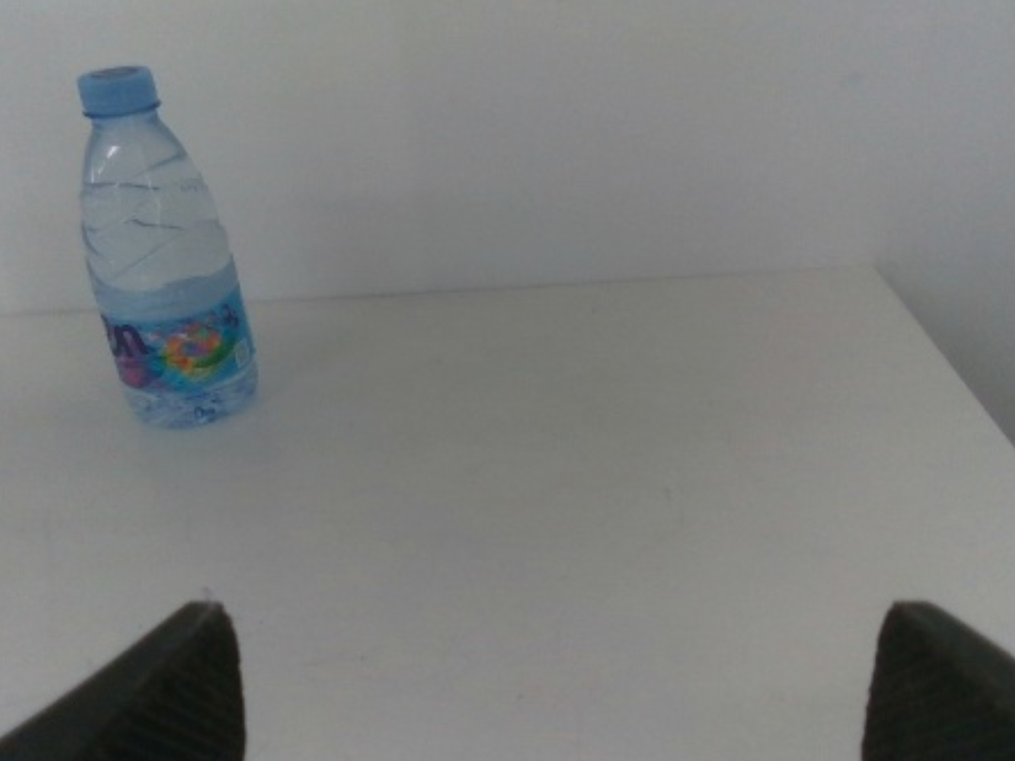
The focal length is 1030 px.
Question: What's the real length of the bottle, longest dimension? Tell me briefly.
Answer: 6.7 inches, roughly.

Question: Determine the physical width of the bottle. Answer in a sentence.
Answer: It's about 2.5 inches across.

